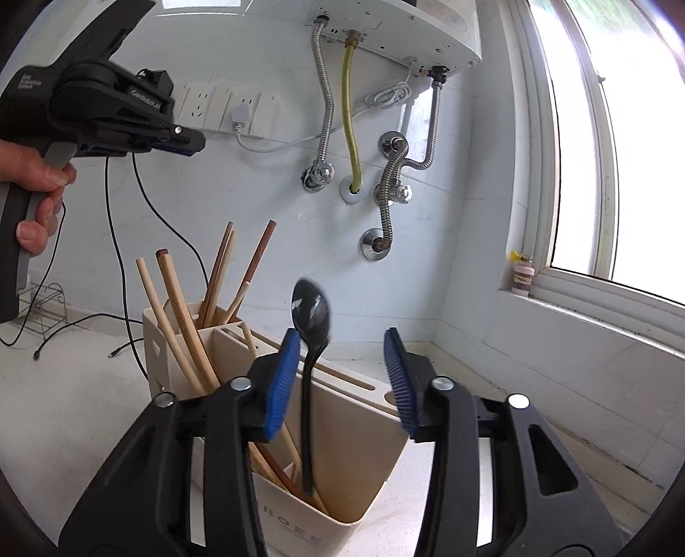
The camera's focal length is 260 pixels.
farther item, the spot at [275, 187] vs the spot at [341, 442]: The spot at [275, 187]
farther item, the spot at [499, 250] vs the spot at [296, 96]: The spot at [499, 250]
closest to lens, the spot at [340, 249] or the spot at [249, 188]: The spot at [249, 188]
the spot at [146, 226] distance to camera: 370 millimeters
